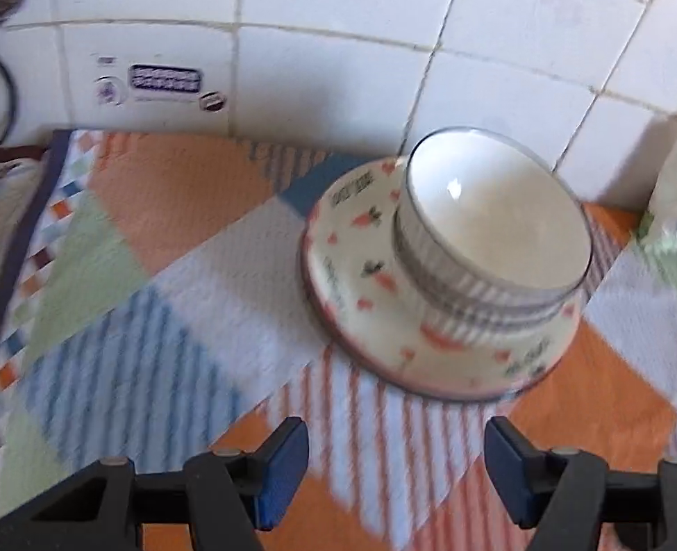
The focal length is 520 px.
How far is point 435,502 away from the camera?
28.2 cm

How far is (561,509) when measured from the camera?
0.236 ft

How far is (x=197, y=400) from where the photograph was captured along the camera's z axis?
297mm

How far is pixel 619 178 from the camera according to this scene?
460 millimetres

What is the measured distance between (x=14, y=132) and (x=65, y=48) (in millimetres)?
107

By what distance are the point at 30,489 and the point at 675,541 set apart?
306 mm

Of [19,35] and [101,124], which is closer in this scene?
[19,35]

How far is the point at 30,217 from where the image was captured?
0.347 m

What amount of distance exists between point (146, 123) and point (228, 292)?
0.609 ft

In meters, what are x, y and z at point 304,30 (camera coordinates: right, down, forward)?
(-0.029, -0.183, 0.358)

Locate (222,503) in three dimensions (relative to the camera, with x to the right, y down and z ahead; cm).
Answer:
(-2.0, 3.8, 7.9)

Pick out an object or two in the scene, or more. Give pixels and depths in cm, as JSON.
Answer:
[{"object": "patchwork cloth", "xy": [142, 323], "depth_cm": 32.1}]

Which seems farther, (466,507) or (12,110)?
(12,110)

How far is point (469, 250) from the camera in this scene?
0.249 meters

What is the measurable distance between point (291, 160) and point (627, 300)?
315 millimetres

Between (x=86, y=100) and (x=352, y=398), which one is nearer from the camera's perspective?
(x=352, y=398)

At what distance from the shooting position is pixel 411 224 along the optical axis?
0.269 meters

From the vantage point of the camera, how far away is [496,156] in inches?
11.69
